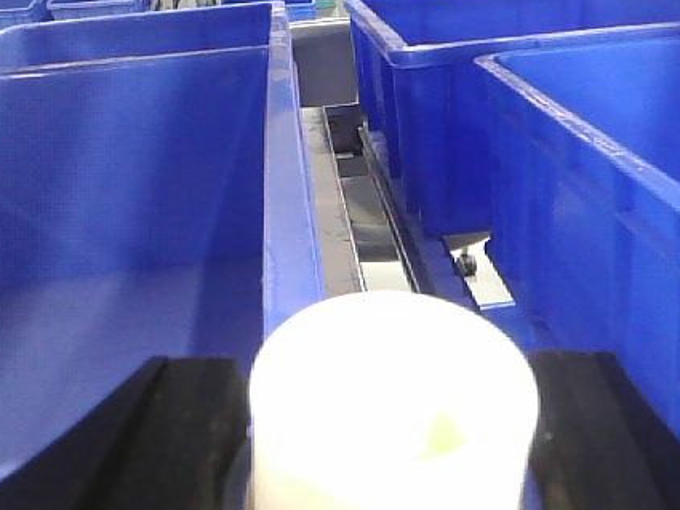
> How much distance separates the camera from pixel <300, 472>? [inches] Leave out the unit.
3.4
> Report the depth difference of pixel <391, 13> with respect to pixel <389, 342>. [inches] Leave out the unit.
34.7
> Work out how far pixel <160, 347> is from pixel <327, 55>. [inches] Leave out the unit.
25.0
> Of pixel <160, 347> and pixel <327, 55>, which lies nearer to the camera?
pixel <160, 347>
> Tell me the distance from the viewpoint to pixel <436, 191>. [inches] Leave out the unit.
26.0
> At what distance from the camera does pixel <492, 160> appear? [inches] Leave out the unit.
23.5
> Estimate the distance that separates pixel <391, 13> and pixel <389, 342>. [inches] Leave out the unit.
37.0
